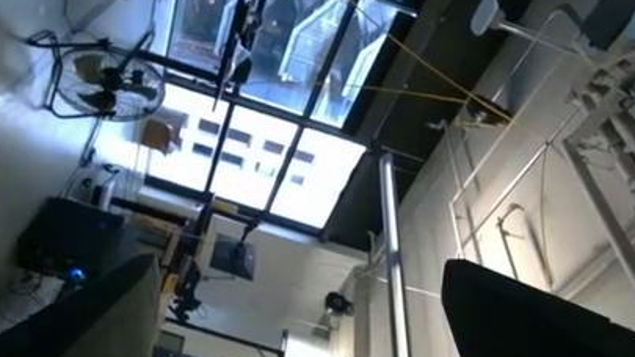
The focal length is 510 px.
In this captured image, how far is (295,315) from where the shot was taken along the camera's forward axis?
5.677m

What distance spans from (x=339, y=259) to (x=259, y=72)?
7.166 ft

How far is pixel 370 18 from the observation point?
4.138 metres

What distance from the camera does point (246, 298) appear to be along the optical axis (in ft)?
18.052

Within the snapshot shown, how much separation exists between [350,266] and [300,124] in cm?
173.0

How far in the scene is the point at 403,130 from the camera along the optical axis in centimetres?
473.0

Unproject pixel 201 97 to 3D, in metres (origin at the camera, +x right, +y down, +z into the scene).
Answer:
(-1.028, -0.712, 4.415)

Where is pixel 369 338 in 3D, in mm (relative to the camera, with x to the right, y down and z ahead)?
(482, 1535, 4899)

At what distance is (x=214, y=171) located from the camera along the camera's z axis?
4809 millimetres

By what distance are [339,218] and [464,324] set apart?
5151 millimetres

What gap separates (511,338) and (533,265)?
11.460 feet

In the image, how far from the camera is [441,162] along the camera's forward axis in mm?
4740

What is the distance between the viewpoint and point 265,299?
18.163 ft

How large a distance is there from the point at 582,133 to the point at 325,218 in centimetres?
265.1

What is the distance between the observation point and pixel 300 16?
4.087 m

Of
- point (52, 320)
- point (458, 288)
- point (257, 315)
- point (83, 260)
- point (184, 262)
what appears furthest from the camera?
point (257, 315)

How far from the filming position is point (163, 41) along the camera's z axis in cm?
398.3

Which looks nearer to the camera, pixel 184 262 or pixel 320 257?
pixel 184 262

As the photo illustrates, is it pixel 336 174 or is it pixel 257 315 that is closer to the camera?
pixel 336 174

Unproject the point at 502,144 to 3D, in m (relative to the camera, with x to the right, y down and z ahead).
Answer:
(1.354, -0.247, 3.945)

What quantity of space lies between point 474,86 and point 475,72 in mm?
124

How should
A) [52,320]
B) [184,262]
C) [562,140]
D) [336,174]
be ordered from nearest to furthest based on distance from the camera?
[52,320] → [562,140] → [184,262] → [336,174]
